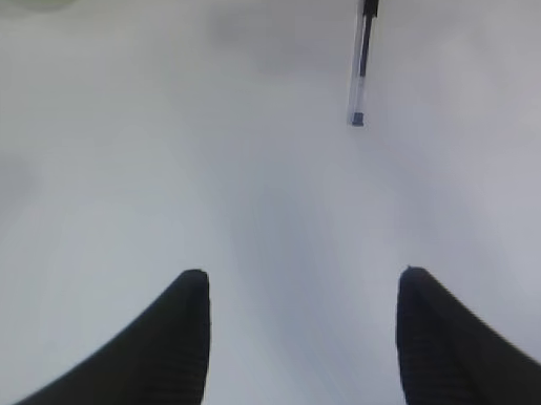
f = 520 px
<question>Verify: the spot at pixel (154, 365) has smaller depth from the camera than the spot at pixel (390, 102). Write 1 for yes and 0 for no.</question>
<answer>1</answer>
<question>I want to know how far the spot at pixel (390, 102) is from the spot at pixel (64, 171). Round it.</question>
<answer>23 cm</answer>
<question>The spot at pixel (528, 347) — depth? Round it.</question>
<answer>39 cm</answer>
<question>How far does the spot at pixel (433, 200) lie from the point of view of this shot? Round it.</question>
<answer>38 cm</answer>
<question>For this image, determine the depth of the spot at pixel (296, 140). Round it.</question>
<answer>36 cm</answer>
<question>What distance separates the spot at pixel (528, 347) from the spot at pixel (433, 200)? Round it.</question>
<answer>13 cm</answer>
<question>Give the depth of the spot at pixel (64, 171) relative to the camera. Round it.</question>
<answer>33 cm</answer>
